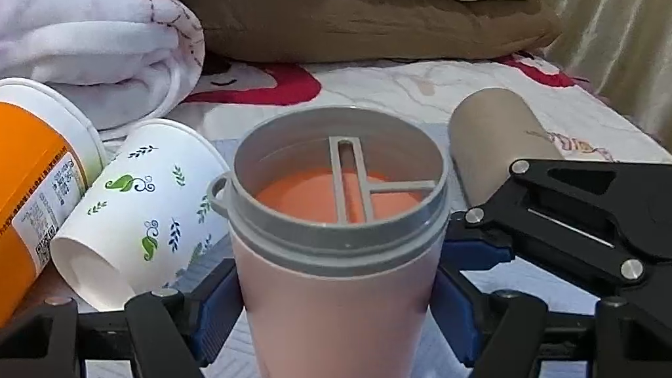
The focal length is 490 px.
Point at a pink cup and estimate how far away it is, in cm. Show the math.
Position in the image: (335, 296)
Opposite edges: (234, 254), (437, 257)
Span in pixels = sqrt((437 - 234)^2 + (257 - 254)^2) = 203 px
Real span ≈ 4.9 cm
Distance from the camera = focal length * real span / span in pixels = 490 * 4.9 / 203 = 11.8 cm
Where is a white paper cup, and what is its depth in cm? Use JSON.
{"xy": [146, 220], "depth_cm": 19.4}
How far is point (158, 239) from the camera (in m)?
0.195
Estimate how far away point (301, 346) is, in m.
0.119
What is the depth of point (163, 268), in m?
0.196
